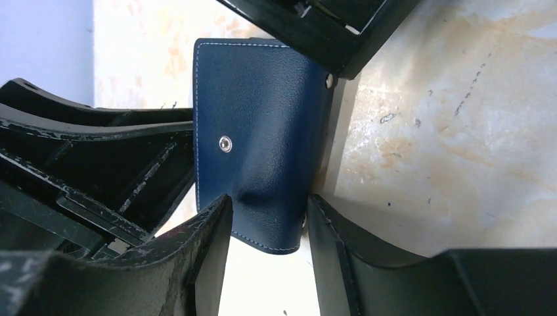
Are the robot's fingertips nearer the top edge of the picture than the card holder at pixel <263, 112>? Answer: No.
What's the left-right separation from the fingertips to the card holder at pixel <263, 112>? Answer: It comes to 0.3 centimeters left.
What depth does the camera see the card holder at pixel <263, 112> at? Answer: The camera is 13.3 centimeters from the card holder at pixel <263, 112>.
